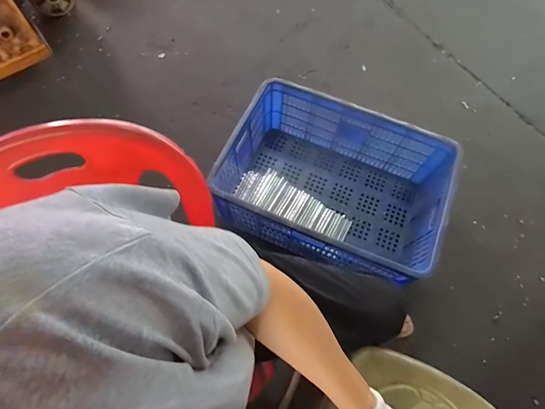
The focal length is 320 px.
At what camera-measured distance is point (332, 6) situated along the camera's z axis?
1.482 meters

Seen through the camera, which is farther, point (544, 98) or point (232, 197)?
point (544, 98)

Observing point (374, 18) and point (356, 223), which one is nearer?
point (356, 223)

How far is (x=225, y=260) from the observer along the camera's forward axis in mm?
274

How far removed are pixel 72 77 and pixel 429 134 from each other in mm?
1380

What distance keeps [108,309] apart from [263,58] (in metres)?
1.368

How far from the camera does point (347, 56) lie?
4.529 feet

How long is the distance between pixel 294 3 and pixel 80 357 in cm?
171.5

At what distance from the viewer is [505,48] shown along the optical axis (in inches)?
54.79

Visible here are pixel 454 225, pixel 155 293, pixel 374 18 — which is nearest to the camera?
pixel 155 293

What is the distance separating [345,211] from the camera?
108.2cm

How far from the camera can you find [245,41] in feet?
4.601

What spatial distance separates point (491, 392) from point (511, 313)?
24.1 centimetres

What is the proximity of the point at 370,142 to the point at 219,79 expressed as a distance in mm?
684

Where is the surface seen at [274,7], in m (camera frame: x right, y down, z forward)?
(0.010, -0.930, 1.495)

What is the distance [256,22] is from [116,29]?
0.623 metres

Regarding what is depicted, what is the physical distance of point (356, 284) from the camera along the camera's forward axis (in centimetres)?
50.8

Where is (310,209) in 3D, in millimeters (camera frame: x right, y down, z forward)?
(123, 15, 1032)

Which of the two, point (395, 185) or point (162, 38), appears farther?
point (162, 38)

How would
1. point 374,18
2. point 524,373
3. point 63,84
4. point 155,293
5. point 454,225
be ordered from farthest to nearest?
point 374,18, point 63,84, point 454,225, point 524,373, point 155,293

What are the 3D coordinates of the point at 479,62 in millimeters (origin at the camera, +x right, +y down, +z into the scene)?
(930, -635, 1424)

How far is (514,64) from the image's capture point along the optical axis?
4.536ft

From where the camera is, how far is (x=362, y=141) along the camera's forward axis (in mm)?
1042
